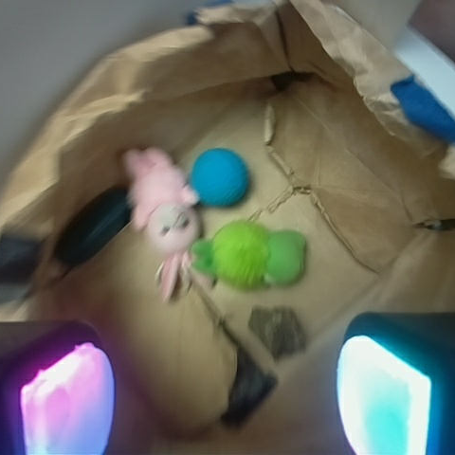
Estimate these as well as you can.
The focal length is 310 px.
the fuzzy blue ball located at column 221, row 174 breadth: 4.0 centimetres
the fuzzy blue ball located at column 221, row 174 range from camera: 21.1 centimetres
